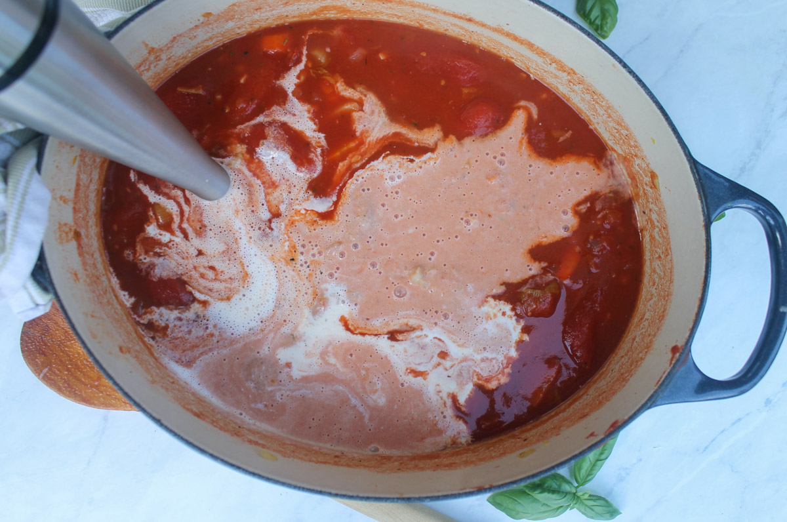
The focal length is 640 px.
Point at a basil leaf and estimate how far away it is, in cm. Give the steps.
Position in the image: (552, 490)
Edges: (522, 486), (575, 493)
Apparent span = sqrt((575 - 522)**2 + (493 - 486)**2) = 53 px
Physical span ~ 2.9 cm
Distance from the camera = focal length * physical span / apparent span = 640 * 2.9 / 53 = 35.0 cm
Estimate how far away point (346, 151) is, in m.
0.35
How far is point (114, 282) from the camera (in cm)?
34.7
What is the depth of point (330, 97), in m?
0.35
